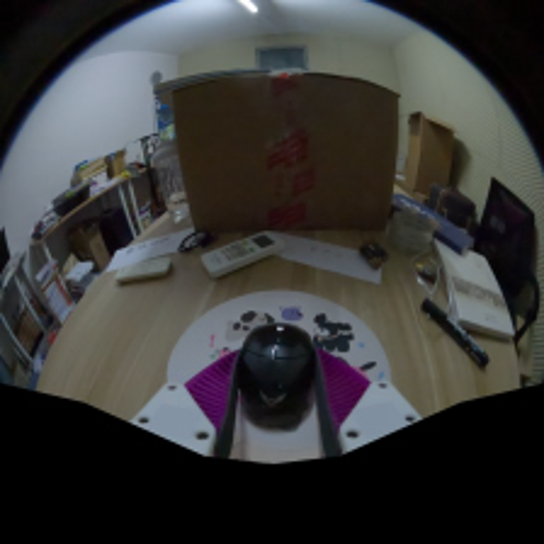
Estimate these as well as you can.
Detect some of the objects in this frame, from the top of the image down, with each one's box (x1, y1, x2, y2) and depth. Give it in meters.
1. large cardboard box: [172, 73, 398, 233]; 0.319 m
2. clear plastic bottle: [151, 138, 189, 223]; 0.405 m
3. white paper sheet: [107, 228, 194, 272]; 0.418 m
4. white remote control: [202, 231, 284, 277]; 0.329 m
5. small black object: [177, 231, 216, 253]; 0.392 m
6. white paper sheet: [274, 233, 381, 284]; 0.370 m
7. small black object: [359, 243, 389, 270]; 0.326 m
8. white remote control: [117, 257, 172, 284]; 0.326 m

